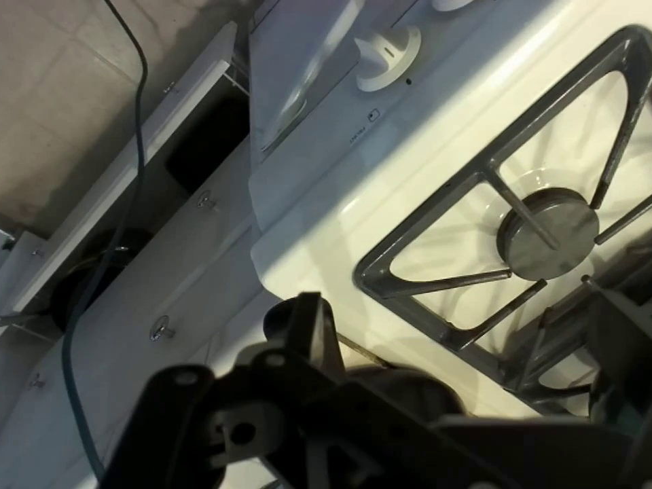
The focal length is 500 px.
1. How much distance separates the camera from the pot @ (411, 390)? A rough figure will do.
Approximately 43 cm
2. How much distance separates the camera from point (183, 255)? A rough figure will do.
Approximately 72 cm
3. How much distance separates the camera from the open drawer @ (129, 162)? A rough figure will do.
Approximately 88 cm
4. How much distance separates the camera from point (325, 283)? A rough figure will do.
Approximately 38 cm
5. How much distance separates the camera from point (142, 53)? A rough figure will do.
Approximately 111 cm
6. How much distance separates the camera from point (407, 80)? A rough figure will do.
Approximately 35 cm
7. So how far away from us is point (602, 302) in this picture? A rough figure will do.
Approximately 14 cm
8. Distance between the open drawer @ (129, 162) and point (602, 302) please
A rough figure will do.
Approximately 86 cm
